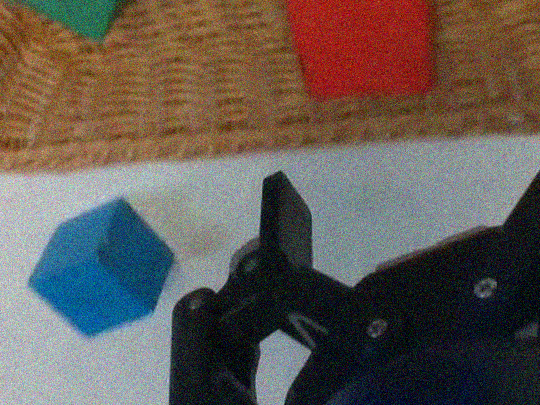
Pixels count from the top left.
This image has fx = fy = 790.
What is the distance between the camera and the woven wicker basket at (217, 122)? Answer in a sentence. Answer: The estimated depth of the woven wicker basket at (217, 122) from the camera is 32.8cm.
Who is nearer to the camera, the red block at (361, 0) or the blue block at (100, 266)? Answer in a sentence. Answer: Measured from the camera, the closer of the red block at (361, 0) and the blue block at (100, 266) is the red block.
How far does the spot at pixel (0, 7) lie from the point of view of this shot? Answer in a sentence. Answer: The spot at pixel (0, 7) is at a depth of 35.5cm.
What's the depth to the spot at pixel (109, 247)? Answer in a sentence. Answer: Along the camera's viewing axis, the spot at pixel (109, 247) is 41.7cm out.
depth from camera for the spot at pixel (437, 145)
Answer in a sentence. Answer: The spot at pixel (437, 145) lies at roughly 39.1cm from the camera.
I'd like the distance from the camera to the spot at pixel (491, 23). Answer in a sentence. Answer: Looking through the camera, the spot at pixel (491, 23) is about 32.5cm away.
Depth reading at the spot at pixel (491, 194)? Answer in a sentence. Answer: The distance between the lens and the spot at pixel (491, 194) is 40.6cm.
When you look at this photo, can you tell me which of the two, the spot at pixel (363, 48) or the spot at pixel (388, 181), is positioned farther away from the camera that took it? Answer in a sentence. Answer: In this photo, of the spot at pixel (363, 48) and the spot at pixel (388, 181), the more distant one is the spot at pixel (388, 181).
